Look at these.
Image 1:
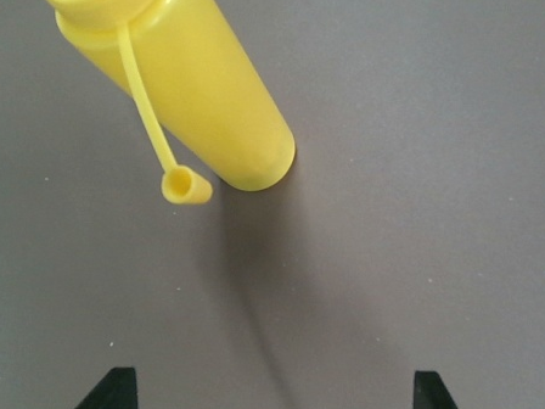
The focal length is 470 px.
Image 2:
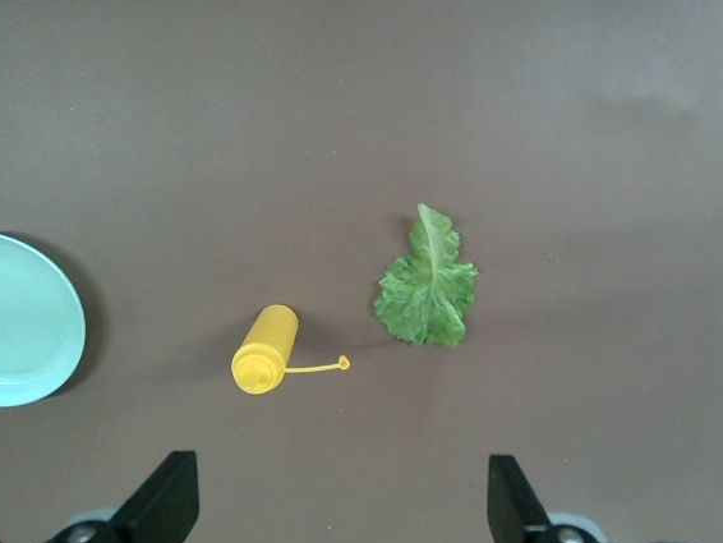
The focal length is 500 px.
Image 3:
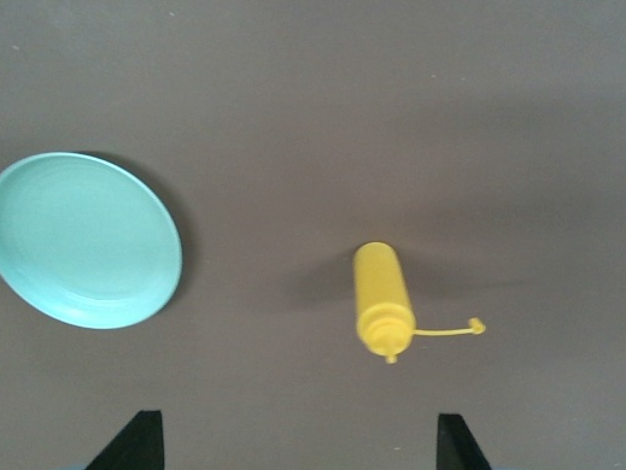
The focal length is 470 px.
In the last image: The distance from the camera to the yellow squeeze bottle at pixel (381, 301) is 0.388 m.
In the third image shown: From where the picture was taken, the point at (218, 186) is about 0.489 m away.
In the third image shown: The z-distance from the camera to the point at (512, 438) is 0.611 m.
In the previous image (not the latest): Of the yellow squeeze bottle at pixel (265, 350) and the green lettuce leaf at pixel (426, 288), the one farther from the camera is the green lettuce leaf.
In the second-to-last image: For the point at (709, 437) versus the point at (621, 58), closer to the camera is the point at (621, 58).
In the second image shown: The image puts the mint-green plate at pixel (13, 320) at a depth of 0.563 m.
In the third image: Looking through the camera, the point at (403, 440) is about 0.619 m away.
